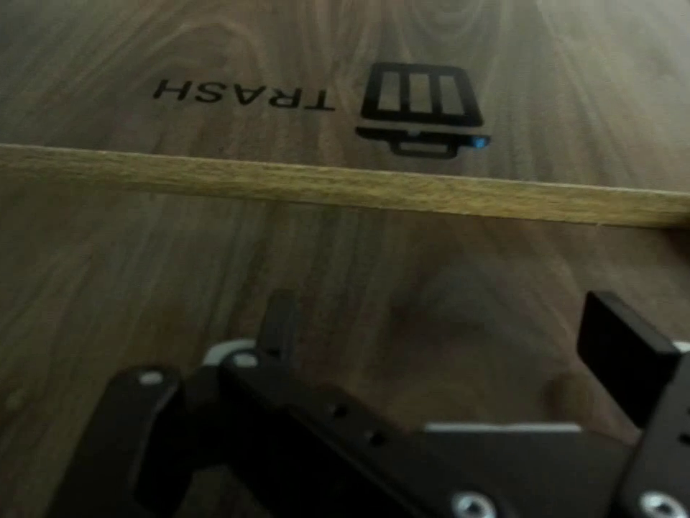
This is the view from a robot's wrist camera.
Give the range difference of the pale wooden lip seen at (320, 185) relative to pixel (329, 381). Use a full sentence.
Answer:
How much farther the pale wooden lip seen at (320, 185) is than pixel (329, 381) from the camera: 5.5 centimeters.
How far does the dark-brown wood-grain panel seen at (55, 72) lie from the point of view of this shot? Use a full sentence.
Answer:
The distance from the camera to the dark-brown wood-grain panel seen at (55, 72) is 25.2 centimeters.
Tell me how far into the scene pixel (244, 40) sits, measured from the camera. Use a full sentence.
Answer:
Pixel (244, 40) has a depth from the camera of 28.0 centimeters.
